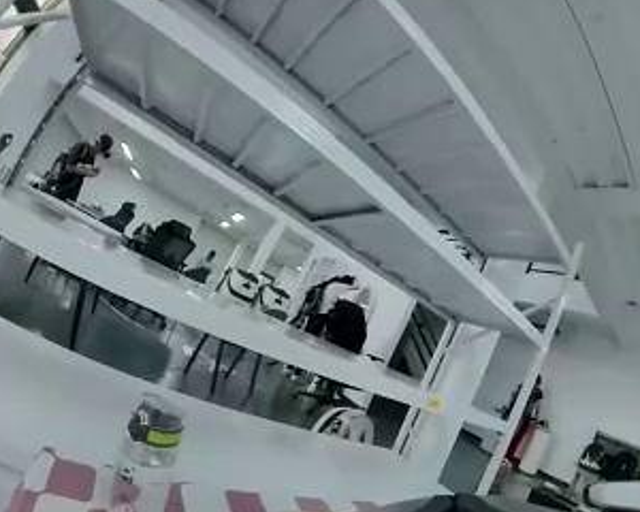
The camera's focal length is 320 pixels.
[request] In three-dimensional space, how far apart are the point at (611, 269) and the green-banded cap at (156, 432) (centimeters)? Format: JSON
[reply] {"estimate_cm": 371.1}
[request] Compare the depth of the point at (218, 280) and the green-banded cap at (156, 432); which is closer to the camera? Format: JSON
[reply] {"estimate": "green-banded cap at (156, 432)"}
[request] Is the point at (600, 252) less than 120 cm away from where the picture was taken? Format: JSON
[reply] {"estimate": false}
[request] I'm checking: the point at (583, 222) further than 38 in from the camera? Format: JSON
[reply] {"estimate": true}
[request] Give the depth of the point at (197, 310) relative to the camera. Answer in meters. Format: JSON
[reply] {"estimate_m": 0.625}
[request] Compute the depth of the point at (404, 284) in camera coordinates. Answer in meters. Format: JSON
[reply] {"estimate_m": 1.511}
